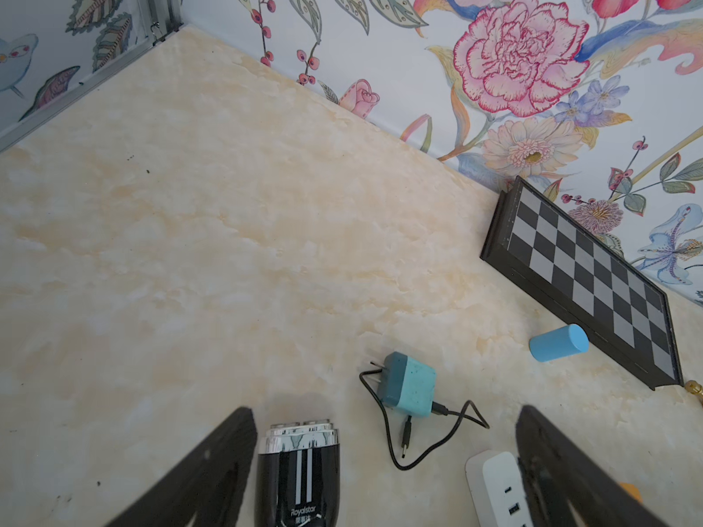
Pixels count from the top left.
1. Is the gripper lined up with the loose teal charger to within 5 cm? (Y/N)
N
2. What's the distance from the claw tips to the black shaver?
14.3 cm
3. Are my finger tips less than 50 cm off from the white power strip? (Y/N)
Y
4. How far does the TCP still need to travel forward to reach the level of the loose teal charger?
12.0 cm
